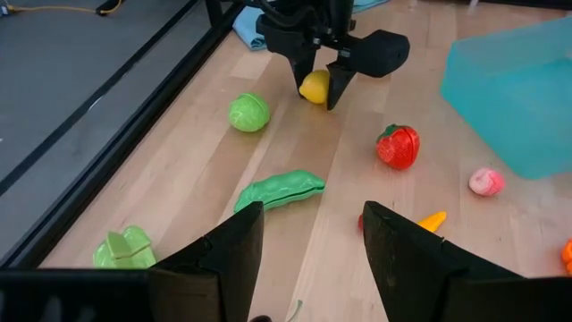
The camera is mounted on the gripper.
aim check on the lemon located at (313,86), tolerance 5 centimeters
yes
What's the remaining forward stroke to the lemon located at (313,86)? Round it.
roughly 28 centimeters
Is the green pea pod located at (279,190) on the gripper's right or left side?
left
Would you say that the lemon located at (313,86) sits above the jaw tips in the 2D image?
yes
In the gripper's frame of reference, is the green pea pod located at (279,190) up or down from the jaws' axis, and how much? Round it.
7 centimeters down
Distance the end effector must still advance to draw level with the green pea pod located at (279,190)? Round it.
roughly 17 centimeters
